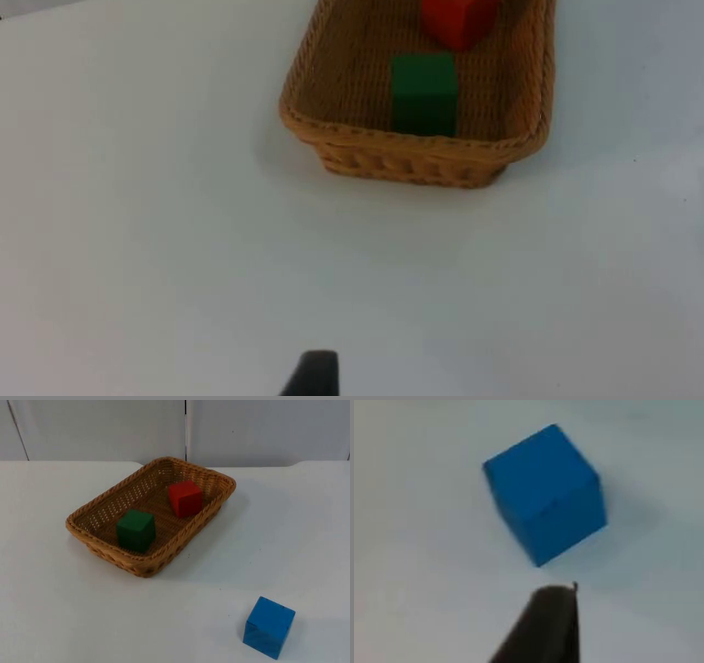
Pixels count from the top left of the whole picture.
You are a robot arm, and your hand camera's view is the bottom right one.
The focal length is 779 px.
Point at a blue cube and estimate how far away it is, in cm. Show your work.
Location: (545, 490)
Opposite edges: (517, 443), (578, 541)
Size in pixels = sqrt((578 - 517)^2 + (541 - 443)^2) = 115 px
True size: about 6.6 cm
Distance from the camera = focal length * true size / size in pixels = 779 * 6.6 / 115 = 44.7 cm
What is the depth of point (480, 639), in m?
0.42
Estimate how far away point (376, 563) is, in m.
0.46
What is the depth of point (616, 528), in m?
0.46
